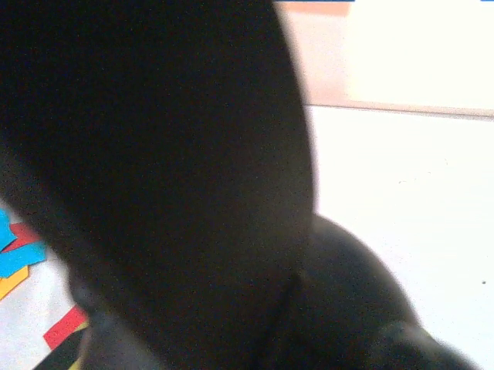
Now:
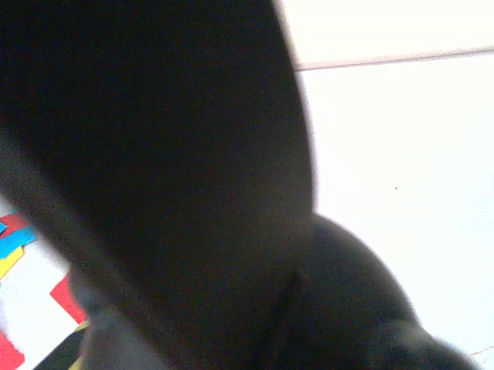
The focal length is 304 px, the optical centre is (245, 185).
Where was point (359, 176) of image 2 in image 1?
[435, 256]
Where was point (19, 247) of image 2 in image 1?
[25, 266]
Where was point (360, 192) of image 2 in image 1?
[436, 278]
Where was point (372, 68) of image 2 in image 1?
[453, 121]
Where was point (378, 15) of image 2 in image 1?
[475, 64]
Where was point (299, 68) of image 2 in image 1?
[366, 107]
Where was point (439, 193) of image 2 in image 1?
out of view
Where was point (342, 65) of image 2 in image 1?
[416, 111]
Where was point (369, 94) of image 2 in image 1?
[449, 153]
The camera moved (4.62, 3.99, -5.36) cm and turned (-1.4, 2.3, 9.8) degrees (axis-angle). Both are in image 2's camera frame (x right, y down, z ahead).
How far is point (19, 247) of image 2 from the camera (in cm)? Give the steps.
Same point in image 1: (25, 266)
Lens distortion: small
Corrected for the turn = (25, 266) rotated by (1.4, -2.3, -9.8) degrees = (25, 298)
Disparity in y = 298 − 247 = 51 px
Pixels from centre = 298 − 185 = 113 px
Depth = (focal length × move down − pixels from centre × move ahead) / disparity = (304 × 3.99 − 113 × (-5.36)) / 51 = (1212.96 − (-605.68)) / 51 = 1818.64 / 51 = 35.7 cm
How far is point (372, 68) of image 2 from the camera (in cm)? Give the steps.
Same point in image 1: (453, 121)
Lens distortion: small
Corrected for the turn = (453, 121) rotated by (1.4, -2.3, -9.8) degrees = (423, 82)
Disparity in x = 423 − 372 = 51 px
Pixels from centre = 423 − 245 = 178 px
Depth = (focal length × move right − pixels from centre × move ahead) / disparity = (304 × 4.62 − 178 × (-5.36)) / 51 = (1404.48 − (-954.08)) / 51 = 2358.56 / 51 = 46.2 cm
